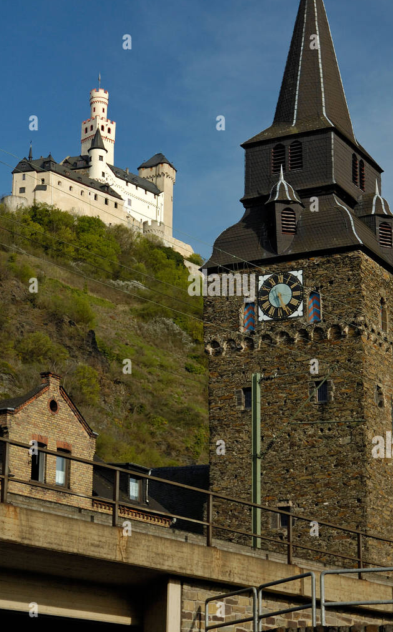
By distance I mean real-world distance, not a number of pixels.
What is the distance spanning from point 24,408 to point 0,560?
2057 cm

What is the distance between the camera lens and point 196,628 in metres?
18.9

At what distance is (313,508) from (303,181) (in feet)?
43.6

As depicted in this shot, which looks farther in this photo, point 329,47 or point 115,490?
point 329,47

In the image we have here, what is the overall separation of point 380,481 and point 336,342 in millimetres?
5006

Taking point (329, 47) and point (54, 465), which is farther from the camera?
point (329, 47)

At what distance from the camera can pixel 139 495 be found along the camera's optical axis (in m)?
40.4

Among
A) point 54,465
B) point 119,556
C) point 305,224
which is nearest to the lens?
point 119,556

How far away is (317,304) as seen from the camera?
42.2 metres

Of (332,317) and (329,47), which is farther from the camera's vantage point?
(329,47)

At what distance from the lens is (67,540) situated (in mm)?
16903

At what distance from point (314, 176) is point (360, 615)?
85.7ft

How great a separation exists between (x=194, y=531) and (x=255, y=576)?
23.6 metres

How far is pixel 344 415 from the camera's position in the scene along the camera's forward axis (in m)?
40.0

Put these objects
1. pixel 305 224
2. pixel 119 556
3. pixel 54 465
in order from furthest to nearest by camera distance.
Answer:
pixel 305 224, pixel 54 465, pixel 119 556

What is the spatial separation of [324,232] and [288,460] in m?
8.58

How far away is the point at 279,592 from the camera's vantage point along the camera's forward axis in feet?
66.6

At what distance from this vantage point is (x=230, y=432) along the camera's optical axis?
41.6 meters

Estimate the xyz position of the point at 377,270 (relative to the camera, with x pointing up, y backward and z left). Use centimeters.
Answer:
(165, -4328, -654)

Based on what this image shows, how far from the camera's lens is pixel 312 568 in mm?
23431

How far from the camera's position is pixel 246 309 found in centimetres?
4347

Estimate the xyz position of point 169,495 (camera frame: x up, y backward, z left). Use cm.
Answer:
(-674, -4519, 102)

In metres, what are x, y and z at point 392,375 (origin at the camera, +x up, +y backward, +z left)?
(-2.13, -43.02, -7.06)
